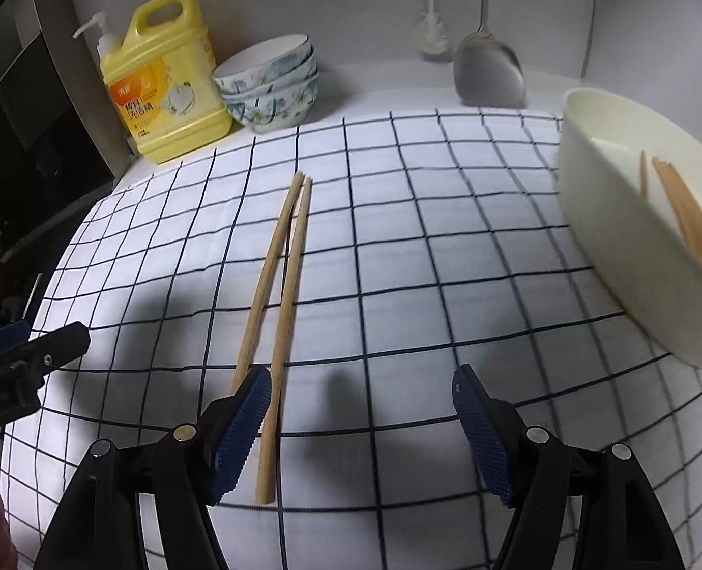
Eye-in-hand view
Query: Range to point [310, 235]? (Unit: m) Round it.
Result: 0.22
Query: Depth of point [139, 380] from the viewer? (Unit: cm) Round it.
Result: 17
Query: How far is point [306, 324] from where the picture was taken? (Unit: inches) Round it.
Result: 7
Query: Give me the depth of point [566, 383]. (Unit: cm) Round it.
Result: 13
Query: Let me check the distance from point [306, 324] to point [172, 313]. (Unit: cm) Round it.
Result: 10
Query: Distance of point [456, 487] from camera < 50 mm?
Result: No
